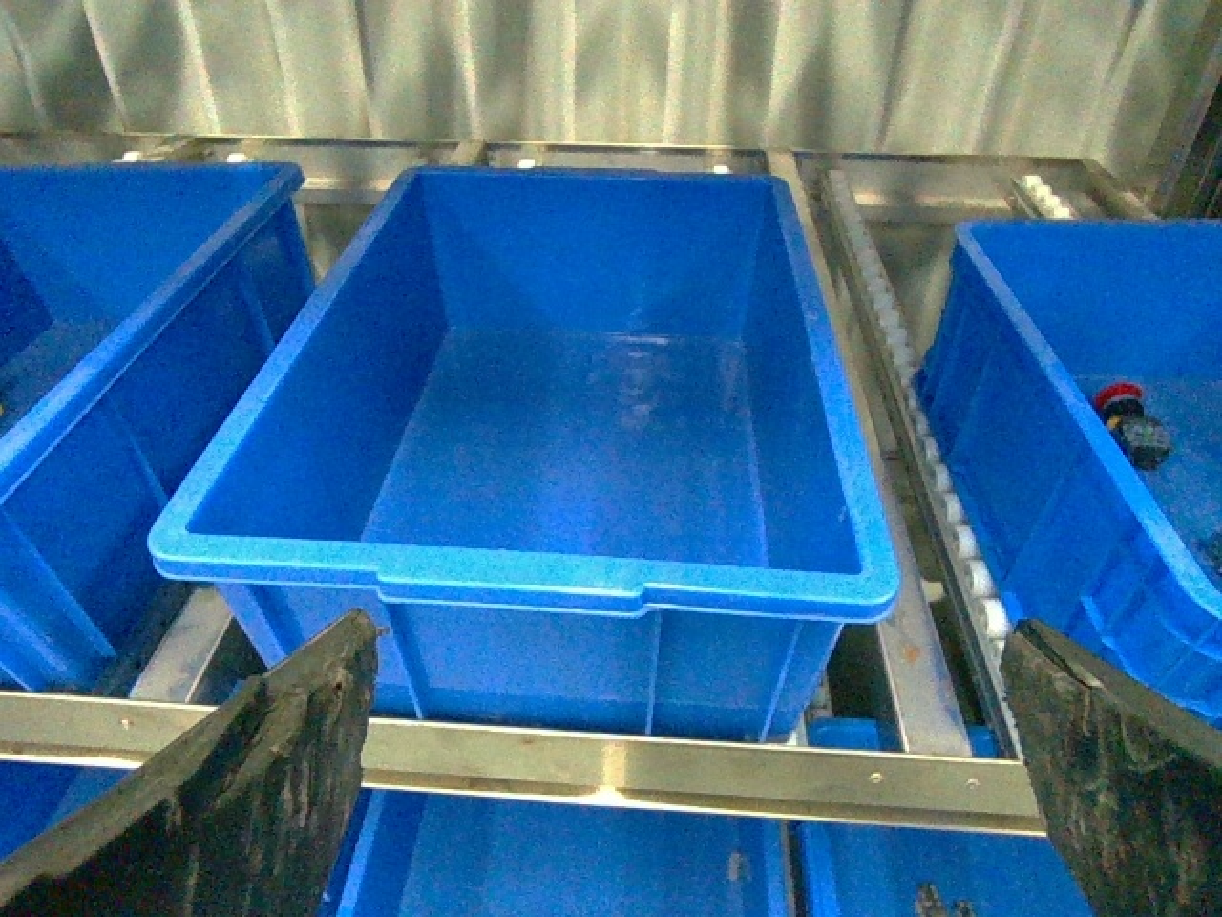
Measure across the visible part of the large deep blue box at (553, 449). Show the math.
Physical span ~ 35.6 cm
Edge pixels: (216, 437), (869, 462)
Span in the image = sqrt((869 - 216)**2 + (462 - 437)**2) = 653 px
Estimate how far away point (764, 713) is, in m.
0.434
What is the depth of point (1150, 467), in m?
0.660
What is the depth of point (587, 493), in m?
0.618
